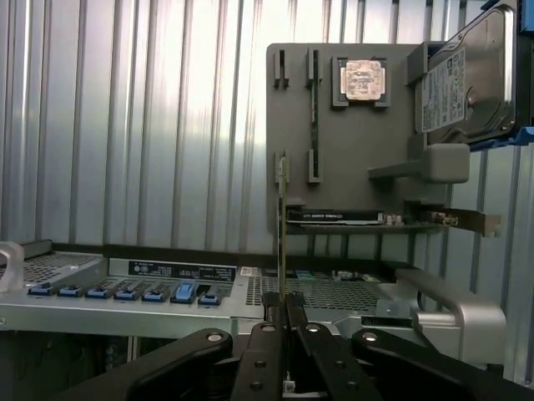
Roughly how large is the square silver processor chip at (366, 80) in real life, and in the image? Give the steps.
True size ≈ 4.5 cm
Opposite edges: (345, 80), (385, 80)
Apparent size = 385 − 345 = 40 px
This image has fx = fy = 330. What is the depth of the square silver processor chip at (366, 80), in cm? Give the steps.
Depth = focal length × true size / apparent size = 330 × 4.5 / 40 = 37.1 cm
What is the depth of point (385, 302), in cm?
23.1
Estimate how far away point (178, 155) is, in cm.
37.8
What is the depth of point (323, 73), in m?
0.368
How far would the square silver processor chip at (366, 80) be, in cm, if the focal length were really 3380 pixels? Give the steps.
Depth = focal length × true size / apparent size = 3380 × 4.5 / 40 = 380.2 cm
